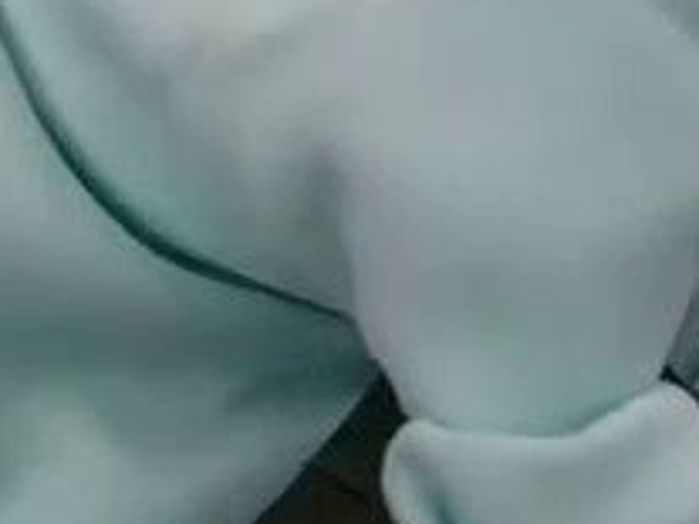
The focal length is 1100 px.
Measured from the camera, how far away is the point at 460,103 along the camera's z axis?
3.40 inches

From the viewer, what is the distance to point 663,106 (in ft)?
0.281

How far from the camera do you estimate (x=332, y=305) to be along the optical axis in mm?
90

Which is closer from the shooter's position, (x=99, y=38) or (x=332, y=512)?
(x=332, y=512)

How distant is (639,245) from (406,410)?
22 mm

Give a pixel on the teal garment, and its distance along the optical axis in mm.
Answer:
(558,498), 75 mm

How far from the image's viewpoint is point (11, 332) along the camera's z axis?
9.1cm

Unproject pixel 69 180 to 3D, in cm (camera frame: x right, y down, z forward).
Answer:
(-2.4, -0.7, 9.3)

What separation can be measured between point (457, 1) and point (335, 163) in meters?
0.017

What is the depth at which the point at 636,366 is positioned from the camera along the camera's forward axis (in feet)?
0.273

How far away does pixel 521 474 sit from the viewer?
0.076 m

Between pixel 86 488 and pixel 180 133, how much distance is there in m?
0.030

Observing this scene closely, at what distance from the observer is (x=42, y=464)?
3.54 inches

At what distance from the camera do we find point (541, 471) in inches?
2.98

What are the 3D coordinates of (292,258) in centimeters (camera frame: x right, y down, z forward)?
(-0.5, 0.0, 9.0)

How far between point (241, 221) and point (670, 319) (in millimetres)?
36
